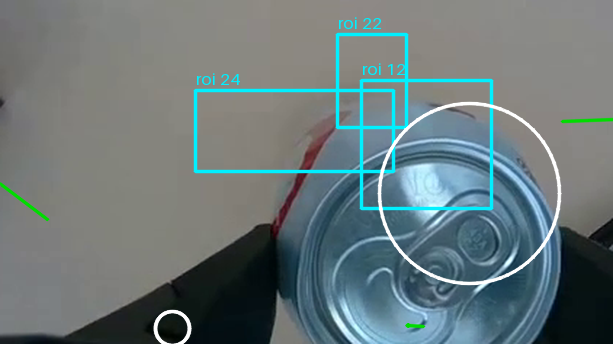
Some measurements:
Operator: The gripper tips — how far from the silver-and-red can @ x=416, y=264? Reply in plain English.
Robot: The distance from the fingertips to the silver-and-red can @ x=416, y=264 is 1.6 cm.
